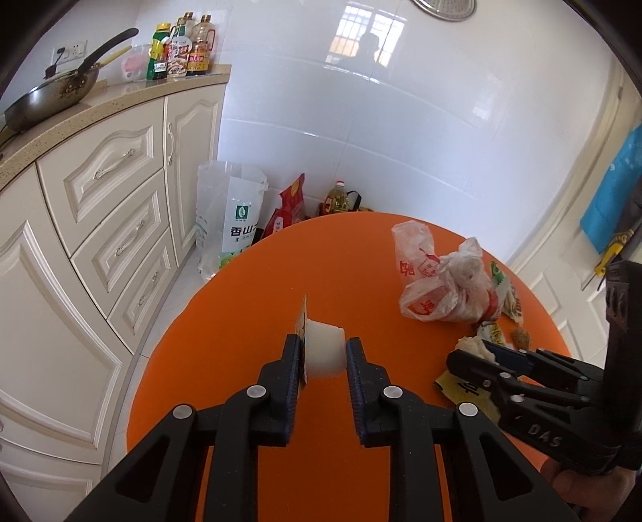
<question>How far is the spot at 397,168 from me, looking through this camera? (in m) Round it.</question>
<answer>Maybe 0.84 m.</answer>
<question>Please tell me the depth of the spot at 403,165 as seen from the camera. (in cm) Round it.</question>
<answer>I'd say 83 cm.</answer>
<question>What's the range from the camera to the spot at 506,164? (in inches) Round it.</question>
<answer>I'd say 28 in.</answer>
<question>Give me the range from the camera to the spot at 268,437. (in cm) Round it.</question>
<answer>I'd estimate 6 cm.</answer>
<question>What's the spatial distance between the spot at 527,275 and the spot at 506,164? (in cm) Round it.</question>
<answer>Around 72 cm, point to point.</answer>
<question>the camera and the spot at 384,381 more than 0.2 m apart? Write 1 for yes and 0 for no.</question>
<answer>0</answer>
